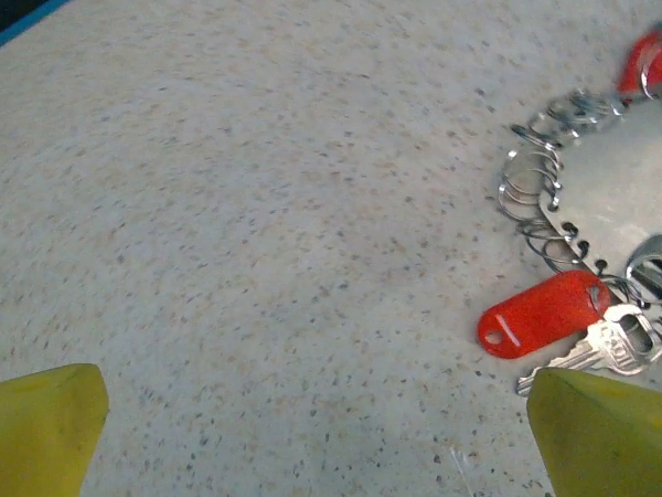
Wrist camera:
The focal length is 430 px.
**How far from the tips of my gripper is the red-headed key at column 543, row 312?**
approximately 10.8 centimetres

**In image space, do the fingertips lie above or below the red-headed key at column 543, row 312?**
below

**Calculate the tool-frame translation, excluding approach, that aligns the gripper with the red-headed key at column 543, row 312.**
8.5 centimetres to the right / 2.6 centimetres down

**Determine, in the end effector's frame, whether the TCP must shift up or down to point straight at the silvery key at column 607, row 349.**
down

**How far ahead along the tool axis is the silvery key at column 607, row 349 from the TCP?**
approximately 5.7 centimetres

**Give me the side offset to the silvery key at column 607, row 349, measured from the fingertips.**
11.0 centimetres to the right

